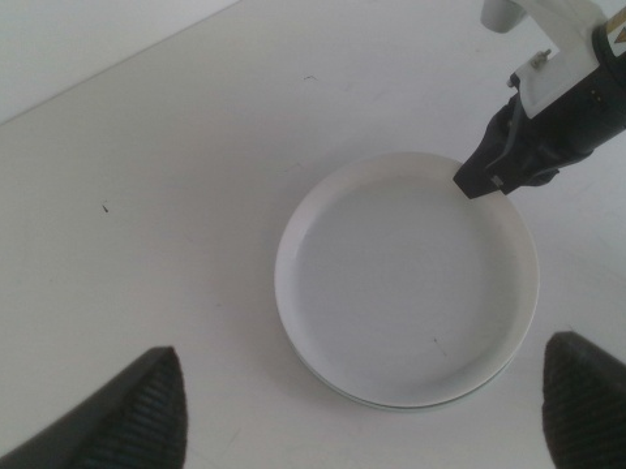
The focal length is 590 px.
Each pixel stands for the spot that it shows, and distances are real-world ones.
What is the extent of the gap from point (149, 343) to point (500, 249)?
0.941 feet

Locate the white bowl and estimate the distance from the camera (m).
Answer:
[408, 282], 0.468 m

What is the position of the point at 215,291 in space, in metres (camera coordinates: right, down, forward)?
(-0.078, 0.046, 0.481)

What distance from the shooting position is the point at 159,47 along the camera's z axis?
0.638 m

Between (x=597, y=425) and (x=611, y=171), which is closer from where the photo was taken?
(x=597, y=425)

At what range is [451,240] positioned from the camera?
1.595 feet

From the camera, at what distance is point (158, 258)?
0.501 metres

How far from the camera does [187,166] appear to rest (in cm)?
55.6

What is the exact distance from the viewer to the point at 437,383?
0.420m

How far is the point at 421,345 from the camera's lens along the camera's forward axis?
43.7 centimetres

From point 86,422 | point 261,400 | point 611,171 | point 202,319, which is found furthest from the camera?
point 611,171

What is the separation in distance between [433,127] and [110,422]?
518mm

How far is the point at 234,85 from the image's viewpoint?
61.3cm

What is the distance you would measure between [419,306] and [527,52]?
329 millimetres

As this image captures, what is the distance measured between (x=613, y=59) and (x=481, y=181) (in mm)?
139

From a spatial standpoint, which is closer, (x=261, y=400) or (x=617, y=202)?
(x=261, y=400)

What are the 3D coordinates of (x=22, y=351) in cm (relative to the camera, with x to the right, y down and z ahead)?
(-21.8, 8.8, 46.3)

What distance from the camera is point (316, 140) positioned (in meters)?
0.570
